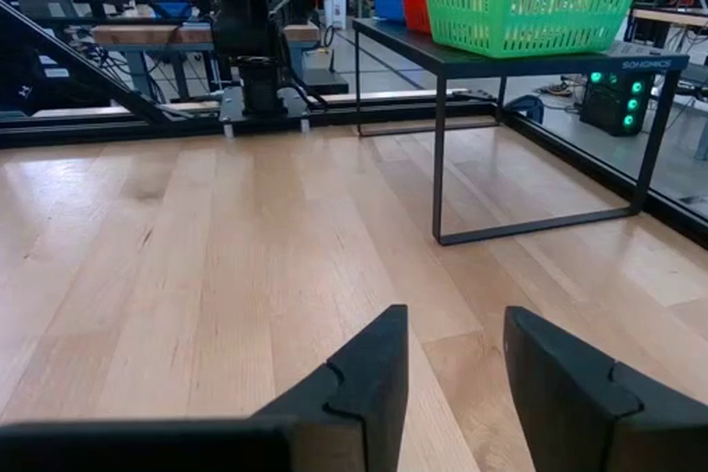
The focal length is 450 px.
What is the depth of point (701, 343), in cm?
30.7
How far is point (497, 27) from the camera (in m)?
0.322
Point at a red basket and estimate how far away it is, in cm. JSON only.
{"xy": [416, 20], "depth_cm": 46.6}
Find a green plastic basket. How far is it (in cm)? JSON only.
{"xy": [500, 28], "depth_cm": 32.0}
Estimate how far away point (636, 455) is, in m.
0.055
